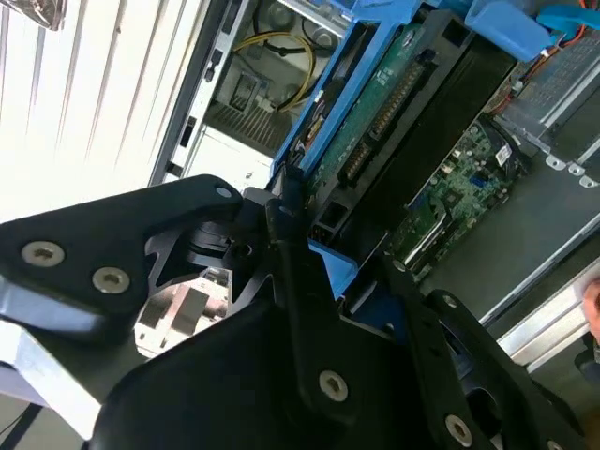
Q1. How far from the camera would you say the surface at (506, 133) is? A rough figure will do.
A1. I'd estimate 36 centimeters.

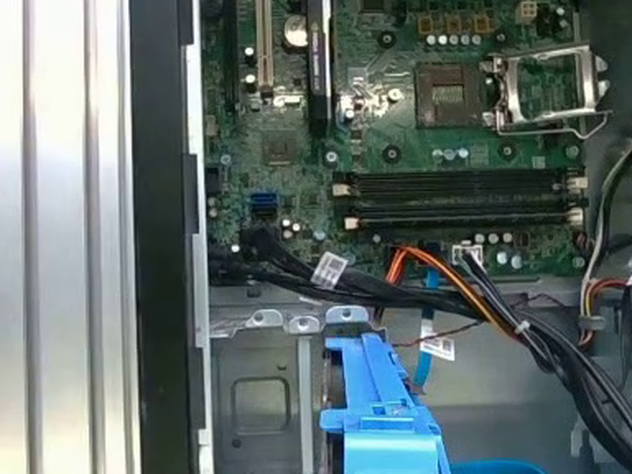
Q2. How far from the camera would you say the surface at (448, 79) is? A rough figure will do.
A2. I'd estimate 42 centimeters.

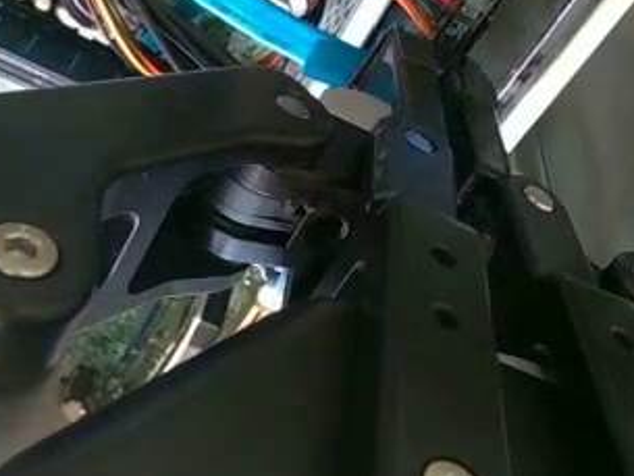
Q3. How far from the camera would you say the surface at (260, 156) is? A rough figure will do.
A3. I'd estimate 11 centimeters.

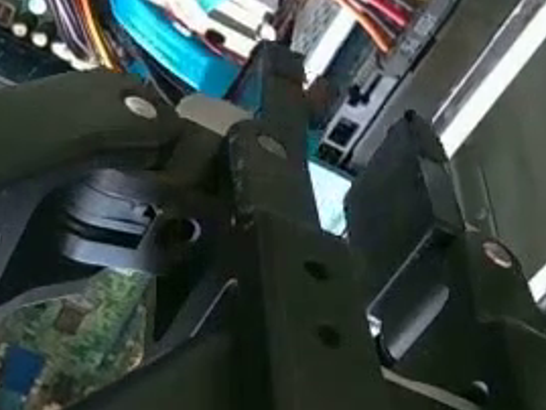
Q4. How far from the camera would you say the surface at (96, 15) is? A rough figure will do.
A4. I'd estimate 29 centimeters.

